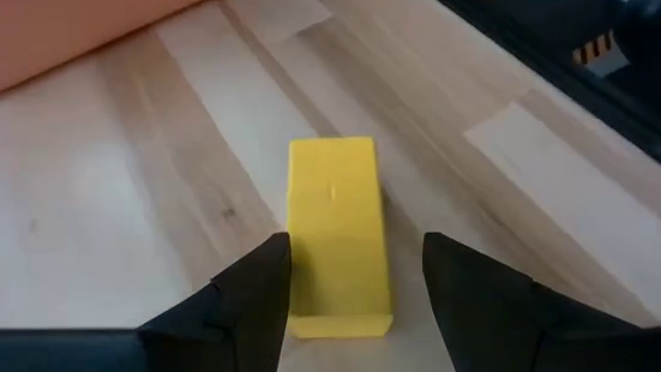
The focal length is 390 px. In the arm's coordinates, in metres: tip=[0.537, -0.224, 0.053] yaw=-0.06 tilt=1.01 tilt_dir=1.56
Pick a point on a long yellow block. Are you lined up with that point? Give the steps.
Long yellow block: at (338, 232)
Where the gripper would land if lowered vertically: (356, 257)
Offset right in the image ≈ -0.005 m
Offset up in the image ≈ 0.009 m
Image right, in the arm's axes = (cos(yaw), sin(yaw)) = (cos(-0.06), sin(-0.06)) = (0.998, -0.060)
Image up, in the arm's axes = (-sin(yaw), cos(yaw)) = (0.060, 0.998)
Move = offset right × image right + offset up × image up = -0.005 × (0.998, -0.060) + 0.009 × (0.060, 0.998) = (-0.004, 0.009) m
Target = tip + move = (0.537, -0.224) + (-0.004, 0.009) = (0.533, -0.215) m
Length of the move = √((-0.004)² + 0.009²) = 0.010 m
Lined up (within 0.02 m)? 0.010 < 0.02, so yes
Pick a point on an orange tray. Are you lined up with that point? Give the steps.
Orange tray: at (65, 19)
Where the gripper would land if lowered vertically: (356, 257)
Offset right in the image ≈ -0.132 m
Offset up in the image ≈ 0.126 m
Image right, in the arm's axes = (cos(yaw), sin(yaw)) = (cos(-0.06), sin(-0.06)) = (0.998, -0.060)
Image up, in the arm's axes = (-sin(yaw), cos(yaw)) = (0.060, 0.998)
Move = offset right × image right + offset up × image up = -0.132 × (0.998, -0.060) + 0.126 × (0.060, 0.998) = (-0.124, 0.134) m
Target = tip + move = (0.537, -0.224) + (-0.124, 0.134) = (0.413, -0.090) m
Length of the move = √((-0.124)² + 0.134²) = 0.183 m
Lined up (within 0.02 m)? 0.183 ≥ 0.02, so no
